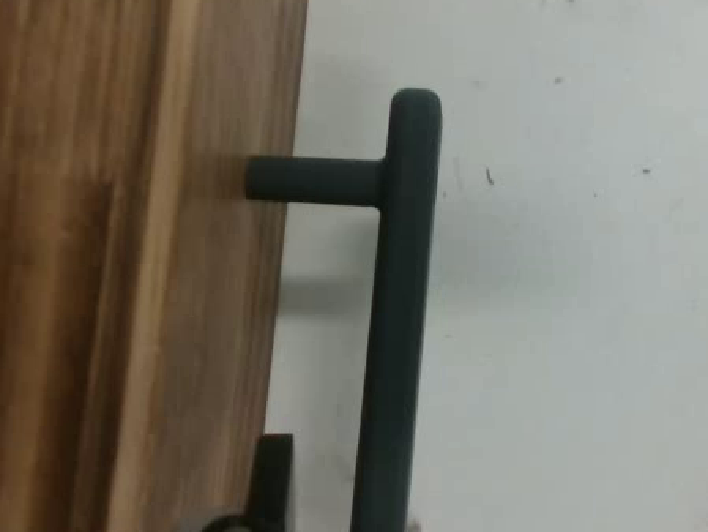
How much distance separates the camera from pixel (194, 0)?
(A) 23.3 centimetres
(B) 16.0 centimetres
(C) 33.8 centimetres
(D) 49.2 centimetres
A
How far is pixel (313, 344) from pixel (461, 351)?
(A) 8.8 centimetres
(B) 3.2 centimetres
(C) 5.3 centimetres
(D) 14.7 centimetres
C
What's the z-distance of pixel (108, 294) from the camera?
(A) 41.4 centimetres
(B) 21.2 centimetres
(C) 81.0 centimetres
B
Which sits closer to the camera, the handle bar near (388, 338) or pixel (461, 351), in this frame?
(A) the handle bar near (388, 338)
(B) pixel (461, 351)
A
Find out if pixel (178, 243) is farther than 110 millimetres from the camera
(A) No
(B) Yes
B
